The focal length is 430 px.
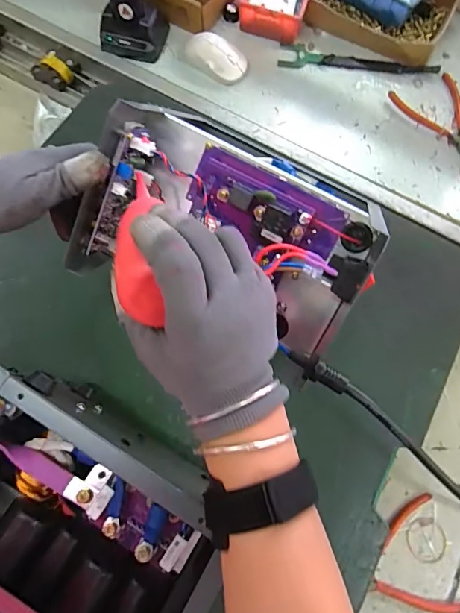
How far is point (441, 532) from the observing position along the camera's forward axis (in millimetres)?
532

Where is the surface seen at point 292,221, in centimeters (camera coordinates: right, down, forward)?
(5.4, -7.4, 35.0)

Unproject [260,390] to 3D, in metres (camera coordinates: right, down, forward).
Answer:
(0.020, 0.048, 0.262)

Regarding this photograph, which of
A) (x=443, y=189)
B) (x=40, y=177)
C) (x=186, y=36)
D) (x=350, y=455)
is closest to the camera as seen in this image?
(x=40, y=177)

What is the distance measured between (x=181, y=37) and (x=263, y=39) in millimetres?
125

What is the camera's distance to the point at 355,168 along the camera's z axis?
0.57m

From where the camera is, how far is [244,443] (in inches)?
9.87

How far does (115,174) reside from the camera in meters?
0.35

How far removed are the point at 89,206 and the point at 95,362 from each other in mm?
275

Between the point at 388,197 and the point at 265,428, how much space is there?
41.7 centimetres

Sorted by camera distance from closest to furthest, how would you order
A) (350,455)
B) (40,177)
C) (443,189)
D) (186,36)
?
(40,177), (350,455), (443,189), (186,36)

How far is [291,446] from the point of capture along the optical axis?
0.26m

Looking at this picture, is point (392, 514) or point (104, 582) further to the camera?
point (392, 514)

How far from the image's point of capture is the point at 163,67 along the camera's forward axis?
61.2cm

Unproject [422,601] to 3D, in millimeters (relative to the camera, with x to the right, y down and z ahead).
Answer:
(225, 336, 512)

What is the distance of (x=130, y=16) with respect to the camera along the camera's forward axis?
0.57 m

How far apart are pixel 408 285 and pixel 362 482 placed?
23.6 centimetres

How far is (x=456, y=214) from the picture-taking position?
542mm

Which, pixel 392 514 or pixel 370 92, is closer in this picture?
pixel 392 514

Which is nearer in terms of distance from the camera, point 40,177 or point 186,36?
point 40,177

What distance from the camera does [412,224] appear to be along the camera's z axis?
21.43 inches

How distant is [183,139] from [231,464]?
1.006ft

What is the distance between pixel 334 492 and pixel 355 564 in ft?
0.22
